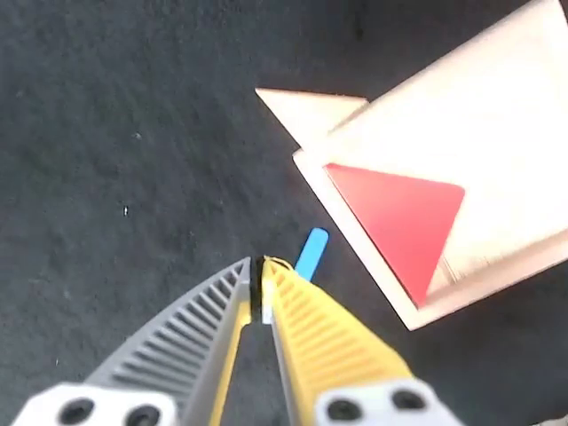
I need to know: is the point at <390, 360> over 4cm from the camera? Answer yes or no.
Yes.
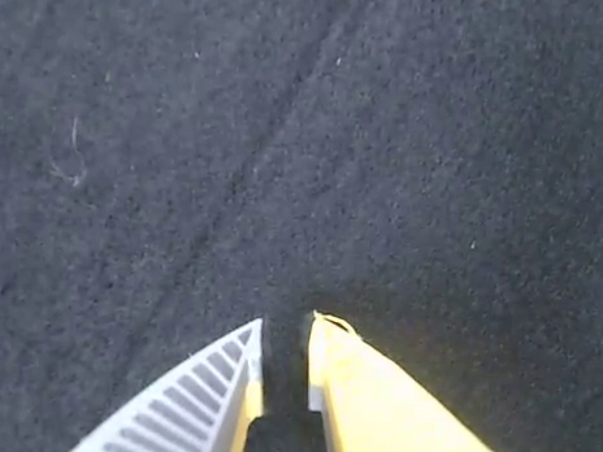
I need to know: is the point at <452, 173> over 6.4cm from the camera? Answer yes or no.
Yes.
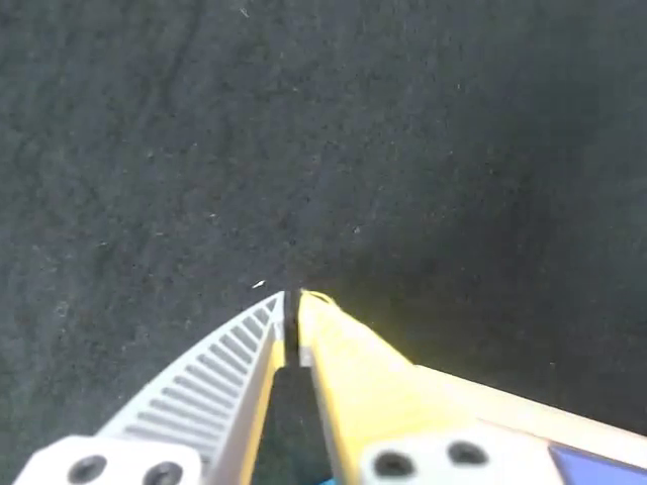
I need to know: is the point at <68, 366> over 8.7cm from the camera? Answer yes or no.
Yes.
